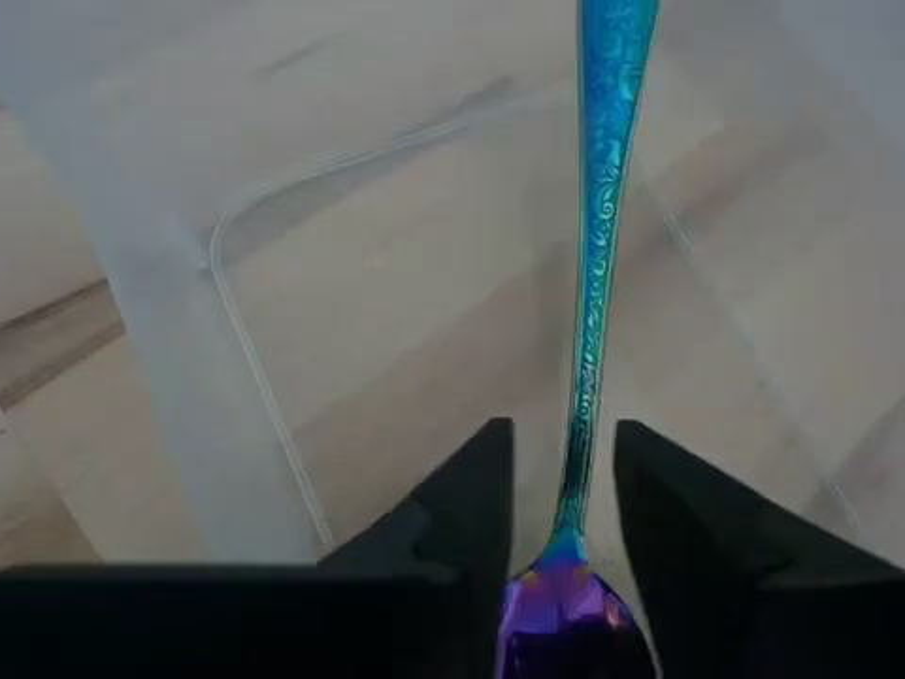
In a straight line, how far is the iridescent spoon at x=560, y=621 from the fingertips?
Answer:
0.028 m.
